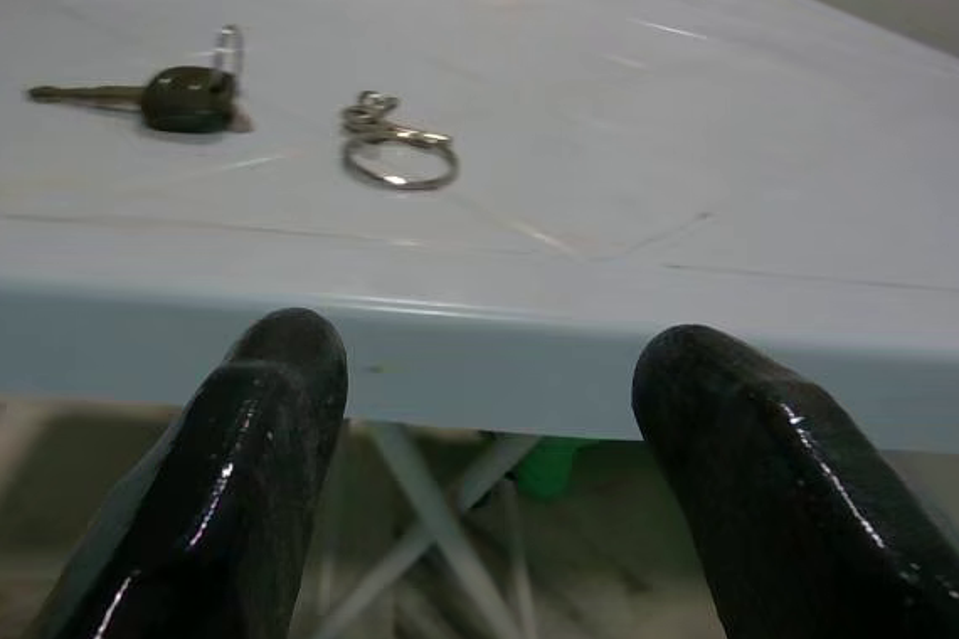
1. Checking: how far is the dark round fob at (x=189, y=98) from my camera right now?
Looks like 24.6 centimetres.
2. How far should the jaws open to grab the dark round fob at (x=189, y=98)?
Approximately 3.2 centimetres.
